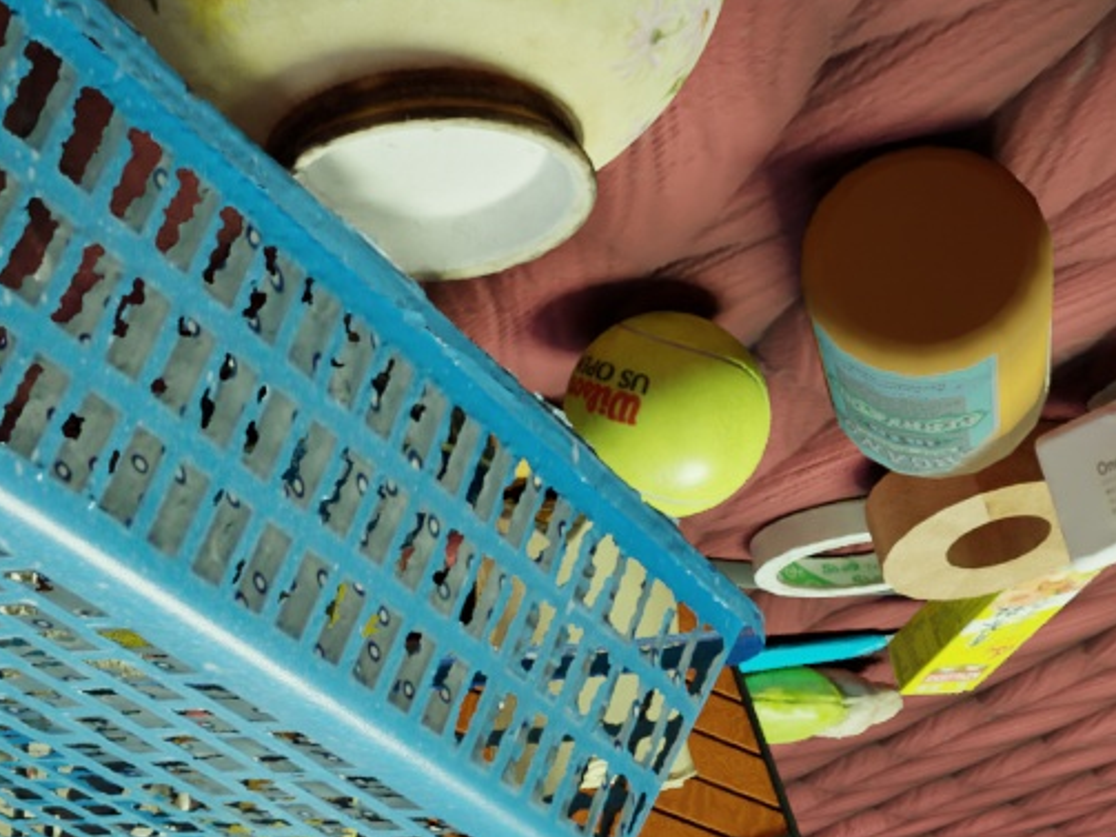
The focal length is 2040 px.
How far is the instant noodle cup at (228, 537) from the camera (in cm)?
71.1
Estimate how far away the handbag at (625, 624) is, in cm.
77.6
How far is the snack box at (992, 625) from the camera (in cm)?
94.6
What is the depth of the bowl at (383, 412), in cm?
62.9
